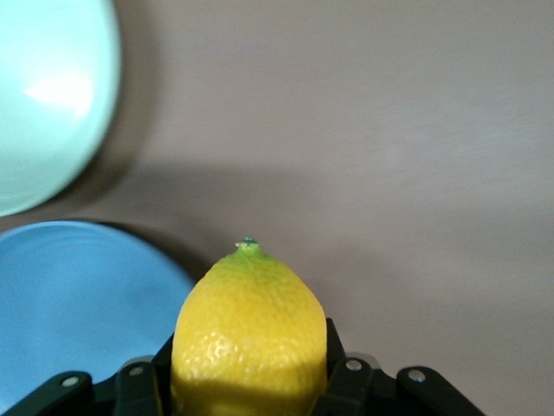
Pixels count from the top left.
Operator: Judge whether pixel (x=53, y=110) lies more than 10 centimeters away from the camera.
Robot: Yep.
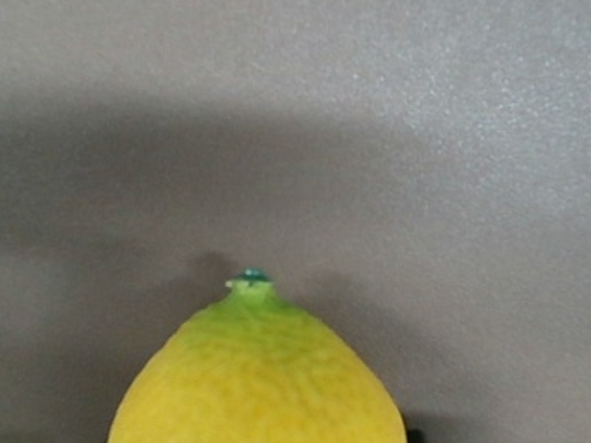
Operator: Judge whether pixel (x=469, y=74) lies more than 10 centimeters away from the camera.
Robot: Yep.
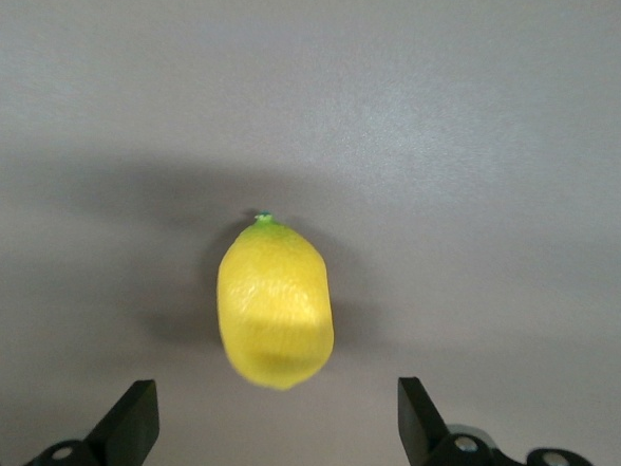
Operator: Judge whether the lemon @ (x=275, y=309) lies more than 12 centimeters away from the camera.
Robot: Yep.
